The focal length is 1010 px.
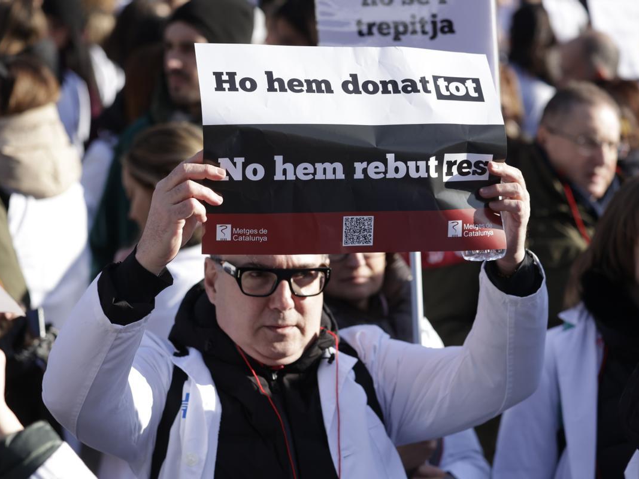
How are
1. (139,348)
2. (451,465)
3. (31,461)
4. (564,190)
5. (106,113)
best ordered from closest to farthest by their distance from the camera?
1. (31,461)
2. (139,348)
3. (451,465)
4. (564,190)
5. (106,113)

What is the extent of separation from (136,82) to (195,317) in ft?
11.4

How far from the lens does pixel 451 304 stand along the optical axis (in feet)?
15.3

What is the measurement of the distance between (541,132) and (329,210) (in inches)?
106

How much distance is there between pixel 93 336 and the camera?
8.18ft

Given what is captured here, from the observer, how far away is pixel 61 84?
700 cm

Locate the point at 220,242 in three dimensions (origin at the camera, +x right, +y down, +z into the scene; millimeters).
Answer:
(-246, 8, 2505)

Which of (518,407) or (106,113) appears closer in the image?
(518,407)

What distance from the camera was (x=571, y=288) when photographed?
3.73m

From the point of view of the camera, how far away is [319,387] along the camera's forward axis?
2.87 metres

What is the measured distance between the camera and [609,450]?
3.37 m

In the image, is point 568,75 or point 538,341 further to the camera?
point 568,75

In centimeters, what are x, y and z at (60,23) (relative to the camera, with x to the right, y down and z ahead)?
(-197, -164, 767)

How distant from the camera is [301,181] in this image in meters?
2.56

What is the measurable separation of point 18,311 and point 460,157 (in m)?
1.27

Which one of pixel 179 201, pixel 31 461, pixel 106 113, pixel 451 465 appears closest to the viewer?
pixel 31 461

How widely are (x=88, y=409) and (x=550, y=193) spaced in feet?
9.56

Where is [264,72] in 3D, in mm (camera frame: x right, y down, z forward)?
(-139, -422, 2565)

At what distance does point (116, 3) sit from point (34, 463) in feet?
29.3

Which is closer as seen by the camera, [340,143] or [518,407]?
[340,143]

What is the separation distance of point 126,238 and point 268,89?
3014 mm

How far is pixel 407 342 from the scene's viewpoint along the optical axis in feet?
10.9

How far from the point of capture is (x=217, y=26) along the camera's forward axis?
19.1 feet
